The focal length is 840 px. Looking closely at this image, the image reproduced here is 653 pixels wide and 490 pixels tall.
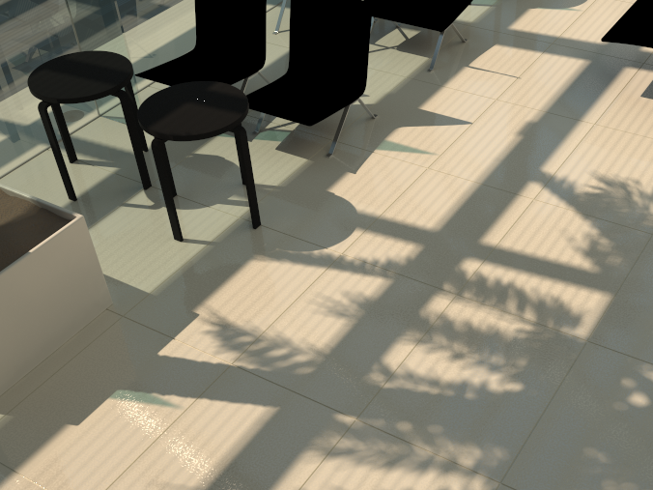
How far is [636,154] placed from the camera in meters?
6.10

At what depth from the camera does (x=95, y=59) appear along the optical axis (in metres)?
6.05

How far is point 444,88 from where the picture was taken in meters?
7.06

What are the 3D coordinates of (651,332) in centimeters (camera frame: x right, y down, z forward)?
(183, 49, 463)

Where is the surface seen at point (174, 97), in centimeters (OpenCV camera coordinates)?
(-95, -91, 554)

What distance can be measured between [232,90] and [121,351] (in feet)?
6.00

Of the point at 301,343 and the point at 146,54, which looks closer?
the point at 301,343

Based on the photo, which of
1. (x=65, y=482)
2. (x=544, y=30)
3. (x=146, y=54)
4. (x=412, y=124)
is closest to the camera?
(x=65, y=482)

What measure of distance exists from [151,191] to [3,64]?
1.32 m

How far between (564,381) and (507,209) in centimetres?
160

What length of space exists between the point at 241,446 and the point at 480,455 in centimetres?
121

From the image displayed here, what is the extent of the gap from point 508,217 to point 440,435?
1932 mm

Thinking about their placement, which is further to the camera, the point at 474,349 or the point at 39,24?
the point at 39,24

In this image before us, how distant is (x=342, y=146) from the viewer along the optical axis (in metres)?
6.45

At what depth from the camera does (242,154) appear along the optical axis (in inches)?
210

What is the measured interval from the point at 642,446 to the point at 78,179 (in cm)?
432

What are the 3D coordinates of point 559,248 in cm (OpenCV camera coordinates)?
(147, 2, 529)

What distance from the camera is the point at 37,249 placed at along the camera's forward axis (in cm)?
457

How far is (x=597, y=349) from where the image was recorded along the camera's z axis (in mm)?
4561

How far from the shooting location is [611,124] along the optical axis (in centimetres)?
645

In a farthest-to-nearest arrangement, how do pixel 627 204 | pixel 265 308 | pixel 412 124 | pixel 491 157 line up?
pixel 412 124, pixel 491 157, pixel 627 204, pixel 265 308

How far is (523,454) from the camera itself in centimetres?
402
